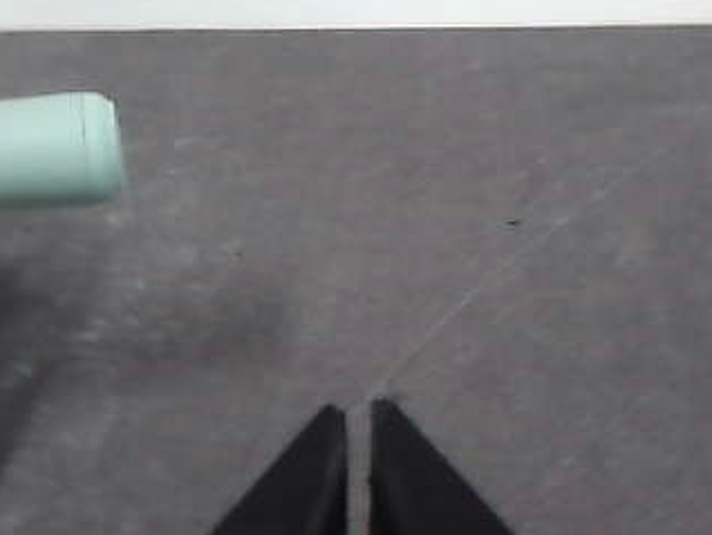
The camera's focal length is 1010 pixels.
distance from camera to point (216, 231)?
18.2 in
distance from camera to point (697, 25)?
27.9 in
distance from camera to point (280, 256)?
17.4 in
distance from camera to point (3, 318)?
15.9 in
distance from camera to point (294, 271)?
17.0 in
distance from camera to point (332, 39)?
27.3 in
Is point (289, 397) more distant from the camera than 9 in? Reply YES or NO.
YES
